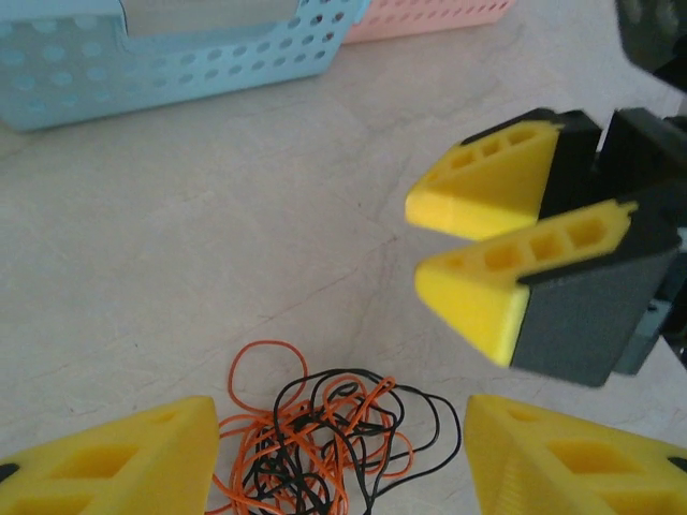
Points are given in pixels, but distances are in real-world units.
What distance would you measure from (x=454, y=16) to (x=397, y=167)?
15.5 centimetres

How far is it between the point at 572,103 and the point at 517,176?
298 millimetres

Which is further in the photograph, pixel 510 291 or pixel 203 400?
pixel 510 291

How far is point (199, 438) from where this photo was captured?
0.272 ft

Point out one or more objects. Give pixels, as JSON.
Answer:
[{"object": "cables", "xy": [323, 440]}]

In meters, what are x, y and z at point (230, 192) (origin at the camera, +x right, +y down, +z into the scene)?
(-0.062, -0.038, 0.242)

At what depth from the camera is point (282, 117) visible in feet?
0.895

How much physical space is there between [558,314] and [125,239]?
0.197 m

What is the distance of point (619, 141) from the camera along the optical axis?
150mm

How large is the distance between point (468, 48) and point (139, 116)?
0.281 metres

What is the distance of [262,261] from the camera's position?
0.772ft

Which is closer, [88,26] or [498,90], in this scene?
[88,26]

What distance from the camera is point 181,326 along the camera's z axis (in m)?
0.209

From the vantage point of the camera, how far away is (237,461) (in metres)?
0.183

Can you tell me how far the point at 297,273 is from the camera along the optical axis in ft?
0.788

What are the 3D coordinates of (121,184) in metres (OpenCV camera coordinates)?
(-0.114, -0.040, 0.222)

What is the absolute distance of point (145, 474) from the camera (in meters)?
0.062

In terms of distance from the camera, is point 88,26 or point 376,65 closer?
point 88,26
